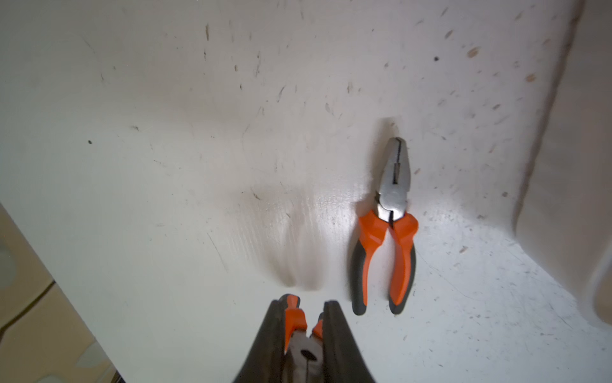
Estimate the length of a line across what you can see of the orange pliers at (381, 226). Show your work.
Real size ≈ 4.4 cm
Edges: (359, 223), (416, 232)
Apparent size = sqrt((416 - 359)^2 + (232 - 223)^2) = 58 px
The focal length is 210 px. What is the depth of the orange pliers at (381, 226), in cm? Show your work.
Depth = focal length * real size / apparent size = 210 * 4.4 / 58 = 15.9 cm
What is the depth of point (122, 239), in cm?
19.3
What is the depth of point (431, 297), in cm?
22.0
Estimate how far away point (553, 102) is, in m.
0.15
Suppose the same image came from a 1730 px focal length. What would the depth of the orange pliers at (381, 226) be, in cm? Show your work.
Depth = focal length * real size / apparent size = 1730 * 4.4 / 58 = 131.2 cm
